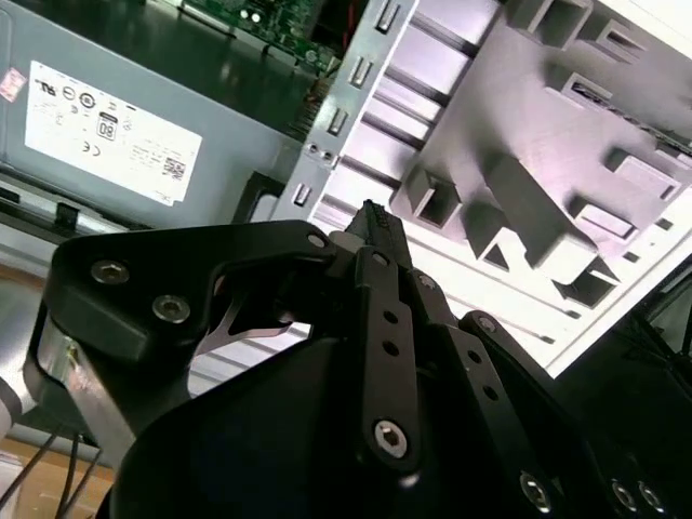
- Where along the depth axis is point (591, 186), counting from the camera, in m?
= 0.361
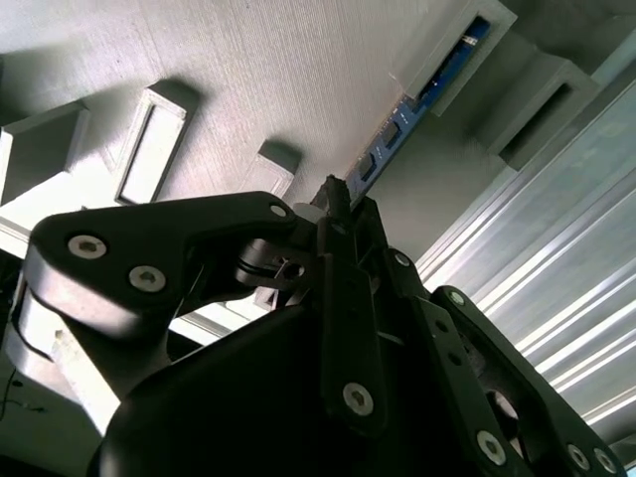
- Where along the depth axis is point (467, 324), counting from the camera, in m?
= 0.113
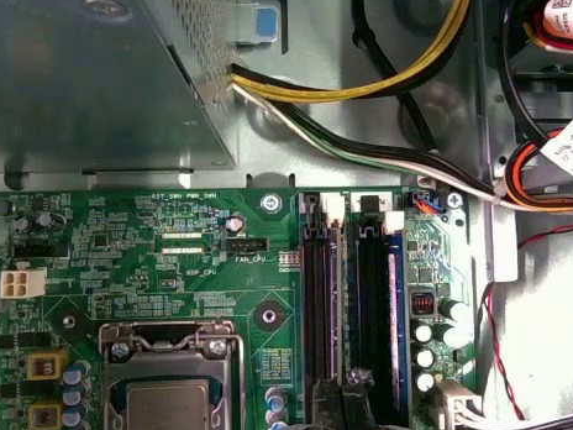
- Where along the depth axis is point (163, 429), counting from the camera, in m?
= 0.180
